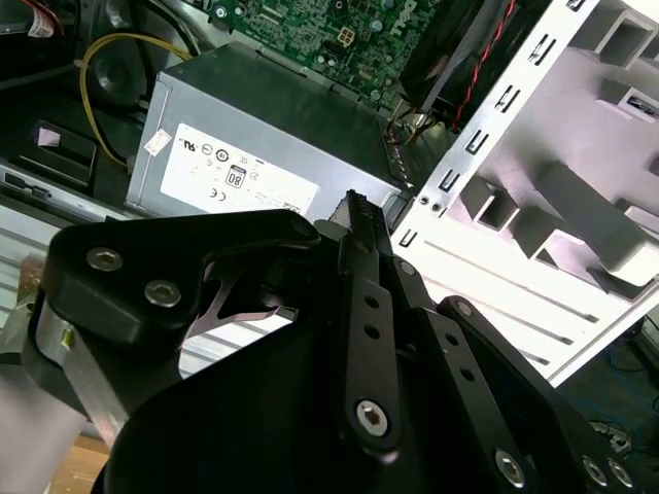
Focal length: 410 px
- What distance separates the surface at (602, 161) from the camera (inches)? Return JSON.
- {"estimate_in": 14.1}
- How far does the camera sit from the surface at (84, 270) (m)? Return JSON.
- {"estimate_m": 0.071}
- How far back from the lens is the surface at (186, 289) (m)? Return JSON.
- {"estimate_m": 0.078}
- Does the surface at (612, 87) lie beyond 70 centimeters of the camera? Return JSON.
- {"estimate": false}
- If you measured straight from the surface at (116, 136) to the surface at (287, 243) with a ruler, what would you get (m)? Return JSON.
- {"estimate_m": 0.283}
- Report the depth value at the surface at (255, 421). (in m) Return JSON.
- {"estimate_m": 0.063}
